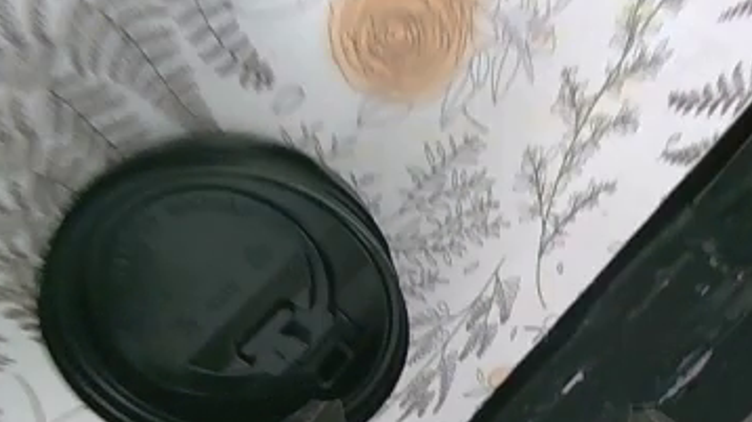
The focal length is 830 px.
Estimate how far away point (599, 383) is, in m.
0.341
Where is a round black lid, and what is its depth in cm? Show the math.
Position in the image: (221, 294)
Opposite edges: (42, 335), (388, 257)
Size in the image = sqrt((388 - 42)^2 + (335 - 257)^2) = 355 px
Physical size: about 9.2 cm
Depth = focal length * physical size / size in the image = 830 * 9.2 / 355 = 21.5 cm
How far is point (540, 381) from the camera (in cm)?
32.9
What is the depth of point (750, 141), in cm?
29.2
